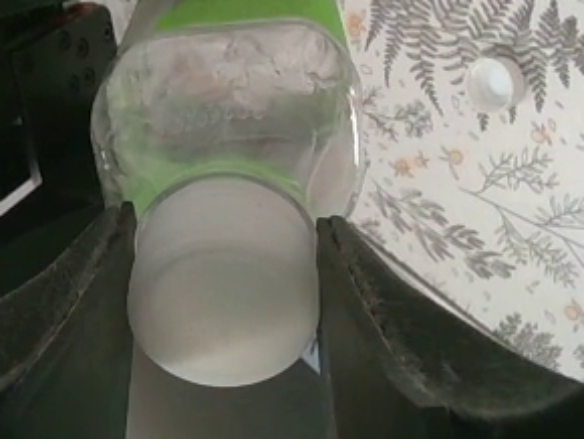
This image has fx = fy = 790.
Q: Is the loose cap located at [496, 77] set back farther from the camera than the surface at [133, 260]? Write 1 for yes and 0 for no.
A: 1
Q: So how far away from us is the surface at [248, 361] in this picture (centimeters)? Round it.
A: 14 centimeters
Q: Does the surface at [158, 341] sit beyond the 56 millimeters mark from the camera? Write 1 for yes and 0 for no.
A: 1
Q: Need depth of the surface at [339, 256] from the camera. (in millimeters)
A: 120 millimeters
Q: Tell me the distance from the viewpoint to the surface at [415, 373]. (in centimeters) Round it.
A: 8 centimeters
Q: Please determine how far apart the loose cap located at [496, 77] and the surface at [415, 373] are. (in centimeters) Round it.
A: 38 centimeters
